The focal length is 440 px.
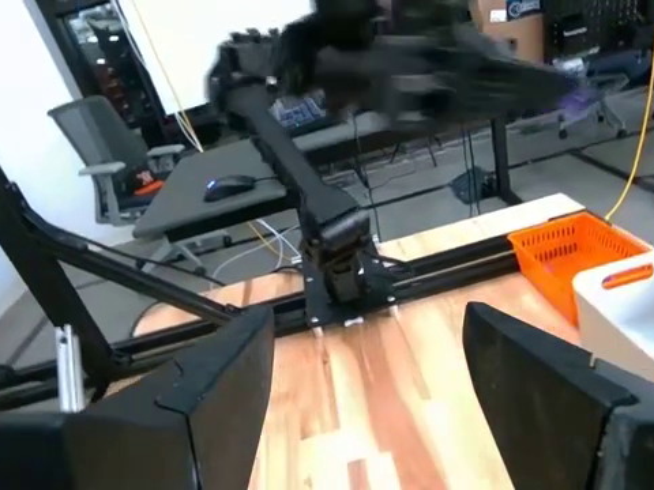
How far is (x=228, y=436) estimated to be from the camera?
72mm

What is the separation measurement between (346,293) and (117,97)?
10.831 ft

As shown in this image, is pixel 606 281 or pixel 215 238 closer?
pixel 606 281

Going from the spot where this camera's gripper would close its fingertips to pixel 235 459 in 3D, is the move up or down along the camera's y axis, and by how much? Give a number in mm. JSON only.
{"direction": "down", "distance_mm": 19}

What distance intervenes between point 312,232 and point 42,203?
3004mm

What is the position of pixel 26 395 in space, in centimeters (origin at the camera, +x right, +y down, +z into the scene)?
(-42.7, 21.4, 62.7)

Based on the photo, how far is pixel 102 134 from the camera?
260.2cm

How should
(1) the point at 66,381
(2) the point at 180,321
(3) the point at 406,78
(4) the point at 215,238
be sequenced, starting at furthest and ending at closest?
(4) the point at 215,238 > (2) the point at 180,321 > (1) the point at 66,381 > (3) the point at 406,78

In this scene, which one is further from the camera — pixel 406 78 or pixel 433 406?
pixel 433 406

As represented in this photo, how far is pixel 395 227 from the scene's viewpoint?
2.63 metres

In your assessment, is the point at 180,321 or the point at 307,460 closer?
the point at 307,460

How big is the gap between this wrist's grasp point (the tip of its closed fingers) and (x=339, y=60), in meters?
0.31

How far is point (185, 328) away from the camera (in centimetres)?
65.5

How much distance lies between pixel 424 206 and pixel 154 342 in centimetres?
234.5

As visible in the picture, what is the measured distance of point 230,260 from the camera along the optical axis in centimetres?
282.5

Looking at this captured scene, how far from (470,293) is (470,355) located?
0.52 m

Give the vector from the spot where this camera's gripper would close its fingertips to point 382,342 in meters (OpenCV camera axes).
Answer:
(0.057, 0.104, 0.446)

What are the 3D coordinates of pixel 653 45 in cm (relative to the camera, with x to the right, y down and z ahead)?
(142.6, -87.3, 188.0)

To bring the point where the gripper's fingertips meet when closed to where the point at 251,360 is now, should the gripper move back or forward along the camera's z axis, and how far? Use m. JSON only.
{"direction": "back", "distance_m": 0.027}

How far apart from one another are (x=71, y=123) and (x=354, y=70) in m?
2.67

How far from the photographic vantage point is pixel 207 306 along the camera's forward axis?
23.35 inches

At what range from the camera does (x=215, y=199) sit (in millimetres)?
1014

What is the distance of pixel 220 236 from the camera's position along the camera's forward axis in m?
3.07

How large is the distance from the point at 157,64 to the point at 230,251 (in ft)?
4.13

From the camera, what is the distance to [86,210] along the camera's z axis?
10.264 ft

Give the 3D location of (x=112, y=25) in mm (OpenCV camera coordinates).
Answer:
(-1526, -1564, 3122)

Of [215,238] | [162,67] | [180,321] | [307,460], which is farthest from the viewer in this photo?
[215,238]
